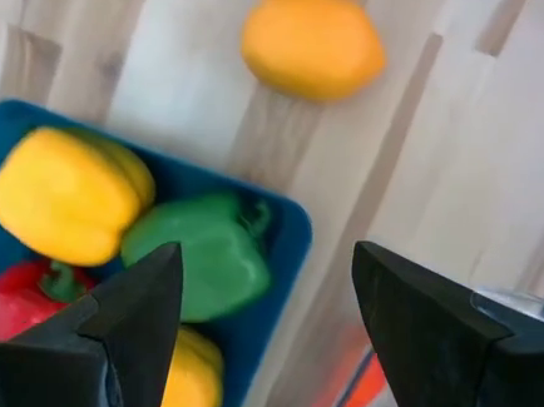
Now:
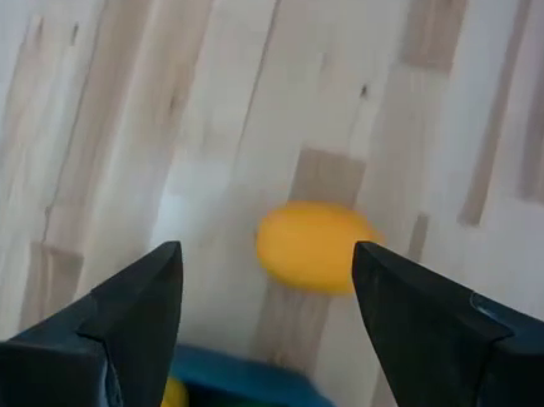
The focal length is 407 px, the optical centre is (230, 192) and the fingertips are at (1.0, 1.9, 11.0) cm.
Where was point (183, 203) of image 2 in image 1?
out of view
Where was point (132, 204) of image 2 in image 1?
out of view
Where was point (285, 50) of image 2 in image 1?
out of view
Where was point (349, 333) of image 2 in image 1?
[337, 150]
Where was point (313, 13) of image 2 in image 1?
out of view
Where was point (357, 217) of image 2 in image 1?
[366, 19]
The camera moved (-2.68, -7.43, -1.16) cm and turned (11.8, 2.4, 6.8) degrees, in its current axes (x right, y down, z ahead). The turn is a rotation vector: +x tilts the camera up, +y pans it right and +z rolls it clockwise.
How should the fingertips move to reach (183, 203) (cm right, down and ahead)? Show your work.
Same point in image 1: out of view, so can't triangulate
Estimated depth ≈ 29.2 cm
Right of the camera = (x - centre x) * depth / focal length = (183 - 230) * 29.2 / 407 = -3.4 cm
Down from the camera = (y - centre y) * depth / focal length = (203 - 192) * 29.2 / 407 = 0.8 cm
From the fingertips = (right, down, depth) - fingertips = (-3.4, 0.8, 29.2) - (1.0, 1.9, 11.0) = (-4.4, -1.1, 18.2) cm
Between the fingers? no
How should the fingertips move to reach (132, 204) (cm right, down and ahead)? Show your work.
Same point in image 1: out of view, so can't triangulate
Estimated depth ≈ 29.4 cm
Right of the camera = (x - centre x) * depth / focal length = (132 - 230) * 29.4 / 407 = -7.1 cm
Down from the camera = (y - centre y) * depth / focal length = (204 - 192) * 29.4 / 407 = 0.9 cm
From the fingertips = (right, down, depth) - fingertips = (-7.1, 0.9, 29.4) - (1.0, 1.9, 11.0) = (-8.1, -1.0, 18.4) cm
Between the fingers? no
